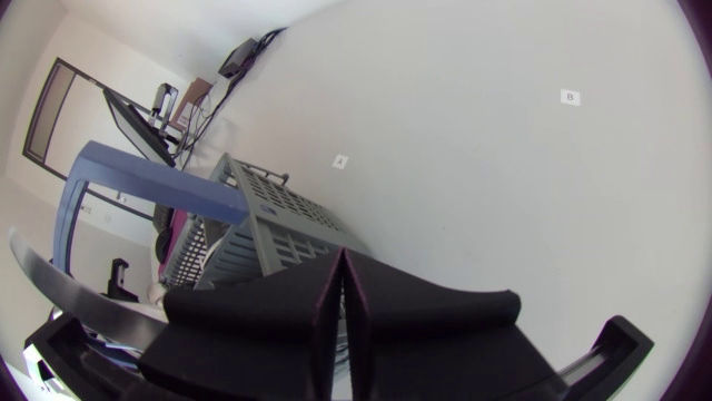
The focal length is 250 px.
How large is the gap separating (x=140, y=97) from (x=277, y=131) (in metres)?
2.375

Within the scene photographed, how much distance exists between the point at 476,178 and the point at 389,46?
22.4 cm

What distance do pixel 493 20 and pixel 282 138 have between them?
33.4 cm

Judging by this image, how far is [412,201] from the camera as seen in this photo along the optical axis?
0.199 m

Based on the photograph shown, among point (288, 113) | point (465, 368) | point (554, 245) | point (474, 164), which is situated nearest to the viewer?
point (465, 368)

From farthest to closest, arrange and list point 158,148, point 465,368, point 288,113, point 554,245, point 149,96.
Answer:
point 149,96 > point 158,148 > point 288,113 > point 554,245 > point 465,368

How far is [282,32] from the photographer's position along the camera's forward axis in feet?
2.241

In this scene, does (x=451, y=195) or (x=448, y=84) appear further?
(x=448, y=84)

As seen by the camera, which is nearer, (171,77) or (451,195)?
(451,195)

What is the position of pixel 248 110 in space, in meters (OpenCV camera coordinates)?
(-0.225, -0.178, 0.538)

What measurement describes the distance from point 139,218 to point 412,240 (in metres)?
2.888

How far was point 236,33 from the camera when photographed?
2.702 feet

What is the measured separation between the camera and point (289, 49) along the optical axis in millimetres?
542

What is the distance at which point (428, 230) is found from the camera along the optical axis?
0.591 ft

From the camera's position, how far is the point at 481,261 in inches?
5.78

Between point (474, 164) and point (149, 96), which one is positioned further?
point (149, 96)

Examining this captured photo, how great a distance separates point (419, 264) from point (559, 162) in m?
0.128

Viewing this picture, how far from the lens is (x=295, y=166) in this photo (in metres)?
0.320

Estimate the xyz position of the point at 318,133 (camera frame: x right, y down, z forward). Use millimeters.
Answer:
(-34, -69, 316)

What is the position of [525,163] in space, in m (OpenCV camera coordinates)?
(0.129, -0.018, 0.148)

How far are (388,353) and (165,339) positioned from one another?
1.76 inches

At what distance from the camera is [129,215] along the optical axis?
191.6cm

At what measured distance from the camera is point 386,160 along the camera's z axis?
230mm
